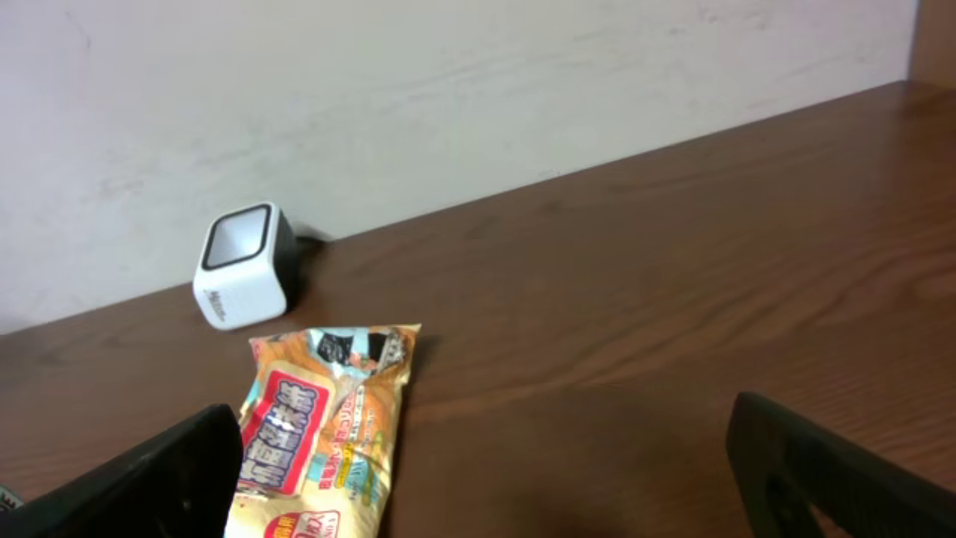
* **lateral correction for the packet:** Left 9.8 cm
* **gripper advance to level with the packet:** 17.6 cm
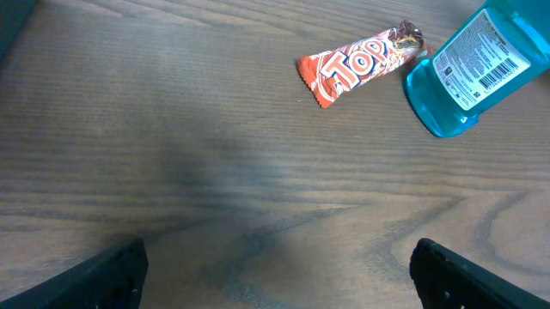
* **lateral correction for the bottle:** Right 16.3 cm
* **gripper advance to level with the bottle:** 14.8 cm
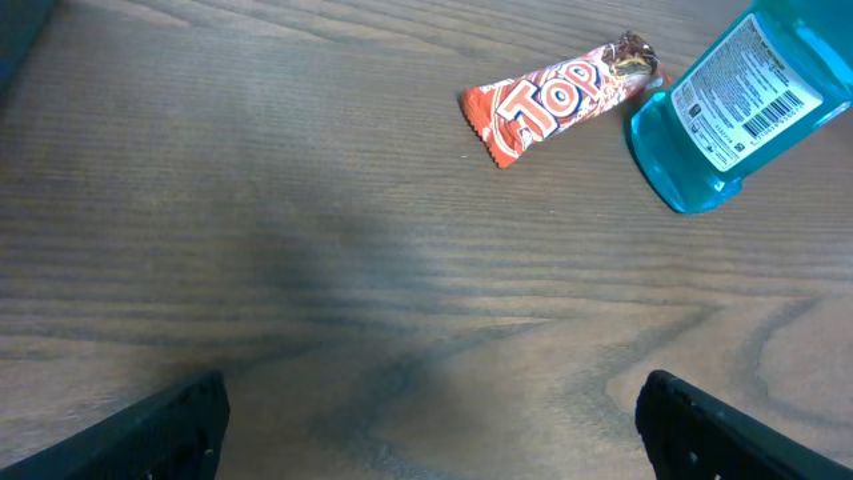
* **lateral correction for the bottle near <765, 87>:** Right 16.3 cm
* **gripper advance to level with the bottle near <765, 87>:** 14.8 cm
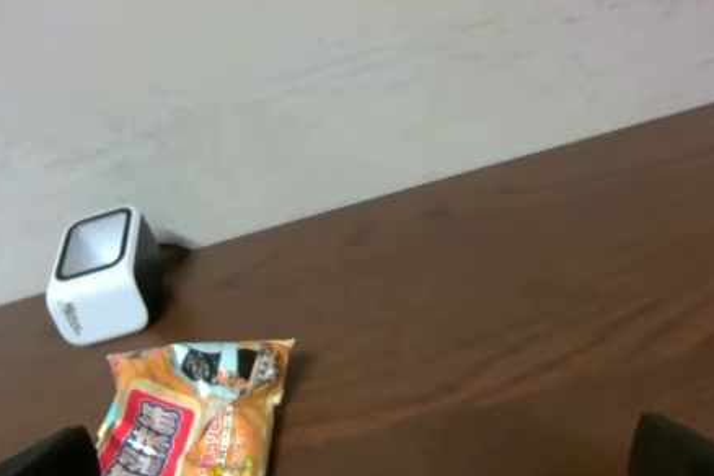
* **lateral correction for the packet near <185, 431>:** Left 9.9 cm
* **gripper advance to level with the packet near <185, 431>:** 17.2 cm
